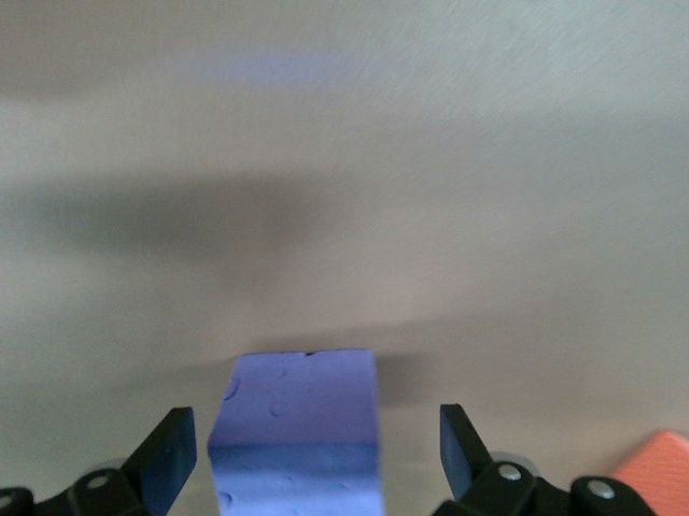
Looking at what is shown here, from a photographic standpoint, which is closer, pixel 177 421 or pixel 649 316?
pixel 177 421

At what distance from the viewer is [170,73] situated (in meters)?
0.152

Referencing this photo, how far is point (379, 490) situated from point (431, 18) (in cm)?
16.6

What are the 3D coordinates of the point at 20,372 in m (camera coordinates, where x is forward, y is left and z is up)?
(0.193, 0.152, -0.053)

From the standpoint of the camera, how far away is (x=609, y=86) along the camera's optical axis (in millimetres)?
157

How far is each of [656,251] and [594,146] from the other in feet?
0.187

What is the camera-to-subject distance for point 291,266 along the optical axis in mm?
178

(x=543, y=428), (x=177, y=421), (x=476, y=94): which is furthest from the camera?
(x=543, y=428)

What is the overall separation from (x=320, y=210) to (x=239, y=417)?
3.32 inches

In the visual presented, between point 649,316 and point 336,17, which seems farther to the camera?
point 649,316

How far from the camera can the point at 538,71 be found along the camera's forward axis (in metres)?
0.155

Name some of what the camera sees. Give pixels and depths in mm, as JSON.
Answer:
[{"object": "dark purple matte foam cube", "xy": [298, 425], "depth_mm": 143}]

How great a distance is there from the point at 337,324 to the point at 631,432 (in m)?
0.166

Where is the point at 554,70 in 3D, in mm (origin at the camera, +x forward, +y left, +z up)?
(155, -78, 71)

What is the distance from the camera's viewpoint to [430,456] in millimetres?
216

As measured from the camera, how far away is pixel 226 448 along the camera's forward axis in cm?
13.4

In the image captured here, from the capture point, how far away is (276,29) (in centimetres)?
14.8

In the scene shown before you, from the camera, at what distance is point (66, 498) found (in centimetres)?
10.0
